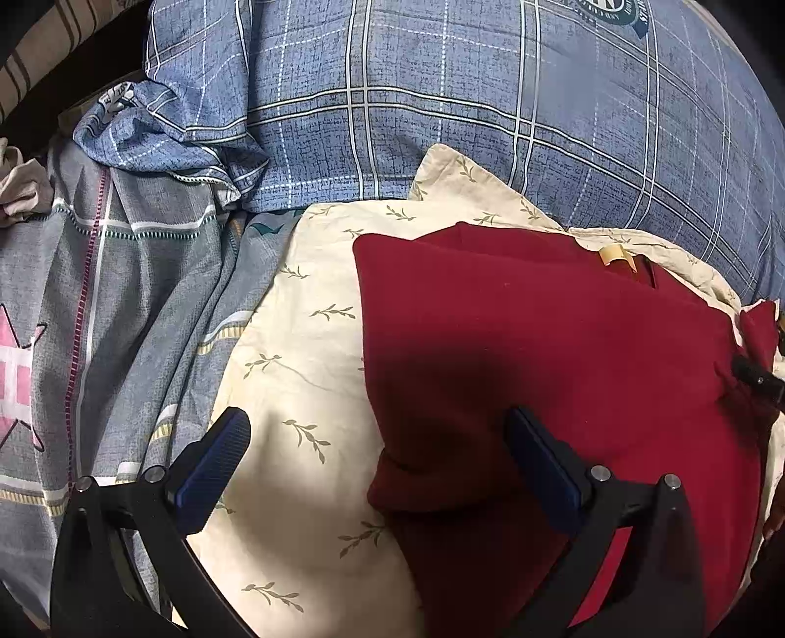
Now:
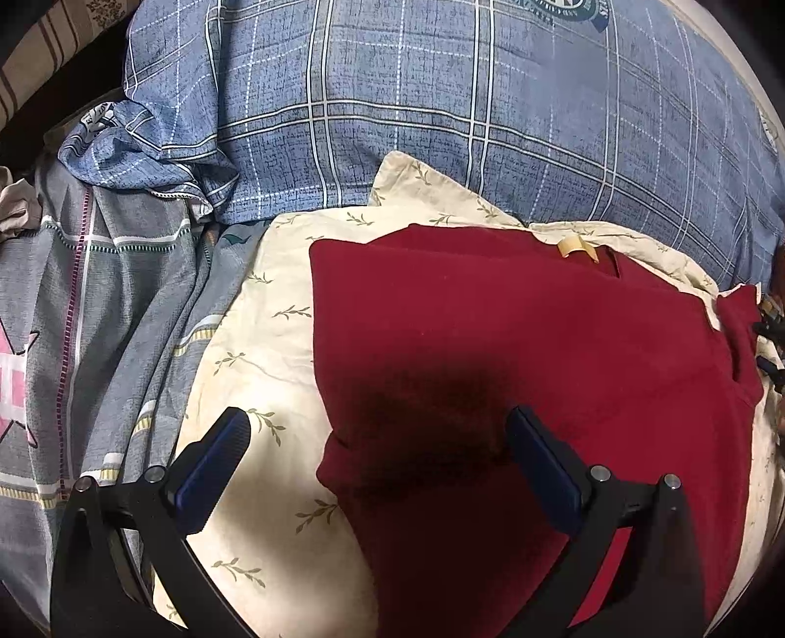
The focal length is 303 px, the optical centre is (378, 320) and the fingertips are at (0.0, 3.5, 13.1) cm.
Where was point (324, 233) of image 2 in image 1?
[363, 226]
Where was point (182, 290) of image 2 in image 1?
[205, 281]
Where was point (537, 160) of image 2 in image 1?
[581, 163]
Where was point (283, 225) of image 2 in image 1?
[317, 216]
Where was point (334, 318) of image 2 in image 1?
[388, 323]
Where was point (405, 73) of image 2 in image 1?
[449, 64]
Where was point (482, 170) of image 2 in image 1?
[526, 170]
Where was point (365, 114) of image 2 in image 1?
[408, 103]
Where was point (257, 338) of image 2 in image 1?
[293, 339]
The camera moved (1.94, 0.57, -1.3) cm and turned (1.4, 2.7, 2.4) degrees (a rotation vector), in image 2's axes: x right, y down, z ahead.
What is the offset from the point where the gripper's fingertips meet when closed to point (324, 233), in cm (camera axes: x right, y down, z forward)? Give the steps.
In image 1: (363, 226)
Lens distortion: too large to triangulate
Estimated depth ≈ 23.8 cm
Right of the camera ≈ -4.5 cm
Down from the camera ≈ -7.2 cm
Offset = (right, down, depth) - fingertips = (-4.5, -7.2, 23.8) - (0.0, 3.5, 13.1) = (-4.5, -10.7, 10.7) cm
Between the fingers? no
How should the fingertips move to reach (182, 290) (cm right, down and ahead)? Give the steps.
In image 1: (205, 281)
Lens distortion: too large to triangulate
Estimated depth ≈ 21.1 cm
Right of the camera ≈ -16.2 cm
Down from the camera ≈ -2.5 cm
Offset = (right, down, depth) - fingertips = (-16.2, -2.5, 21.1) - (0.0, 3.5, 13.1) = (-16.2, -6.0, 8.0) cm
Between the fingers? no
